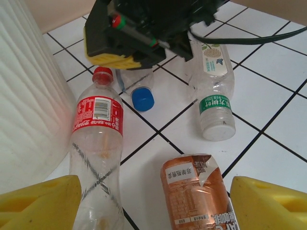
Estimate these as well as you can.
- the blue-capped bottle at 143,99 depth along approach from the fingertips: 17.4 centimeters
- the brown-labelled bottle at 197,191 vertical misalignment, end effector frame: Down by 5.9 centimeters
- the brown-labelled bottle at 197,191 left or right of hand: Right
